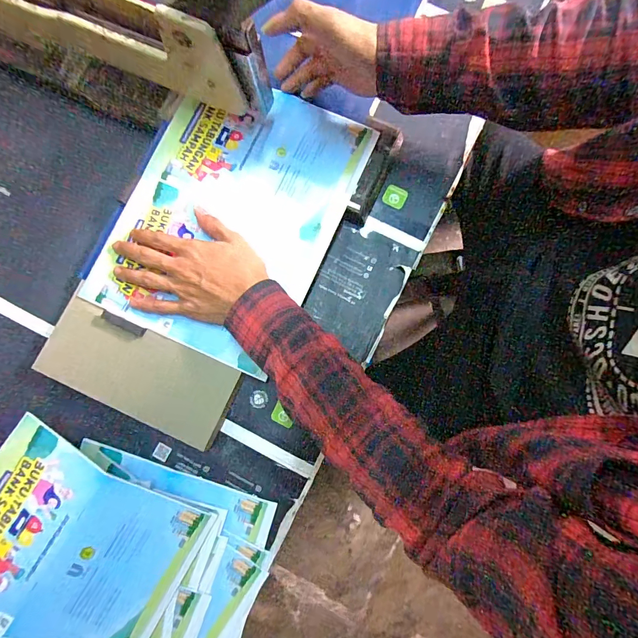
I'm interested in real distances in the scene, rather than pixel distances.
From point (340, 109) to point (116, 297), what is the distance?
1.069ft

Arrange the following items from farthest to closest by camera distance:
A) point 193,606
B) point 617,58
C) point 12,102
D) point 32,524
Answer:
point 12,102
point 193,606
point 32,524
point 617,58

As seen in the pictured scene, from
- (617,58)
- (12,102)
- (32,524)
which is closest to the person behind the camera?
(617,58)

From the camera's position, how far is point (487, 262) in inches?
20.58

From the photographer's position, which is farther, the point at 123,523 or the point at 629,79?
the point at 123,523

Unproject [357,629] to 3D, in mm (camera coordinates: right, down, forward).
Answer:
(116, 938, 1127)

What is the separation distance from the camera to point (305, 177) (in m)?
0.42

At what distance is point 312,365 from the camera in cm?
31.2

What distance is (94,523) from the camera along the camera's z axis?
13.55 inches

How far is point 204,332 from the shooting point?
0.40 metres

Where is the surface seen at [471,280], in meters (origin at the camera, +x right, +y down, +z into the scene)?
(0.221, -0.056, 0.540)

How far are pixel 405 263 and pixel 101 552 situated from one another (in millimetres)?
419

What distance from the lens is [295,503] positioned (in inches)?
15.78

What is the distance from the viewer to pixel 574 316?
348 mm

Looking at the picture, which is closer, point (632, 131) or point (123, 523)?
point (632, 131)

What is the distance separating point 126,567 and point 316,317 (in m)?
0.31

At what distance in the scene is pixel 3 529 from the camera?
34.3 centimetres

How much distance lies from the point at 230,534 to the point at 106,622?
5.01 inches

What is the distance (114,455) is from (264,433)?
0.17 meters

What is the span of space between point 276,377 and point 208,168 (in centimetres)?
25.7

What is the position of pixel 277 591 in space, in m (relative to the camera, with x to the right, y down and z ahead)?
(-0.127, 0.828, 1.134)

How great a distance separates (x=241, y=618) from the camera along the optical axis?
0.39 m

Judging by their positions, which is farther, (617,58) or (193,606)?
(193,606)
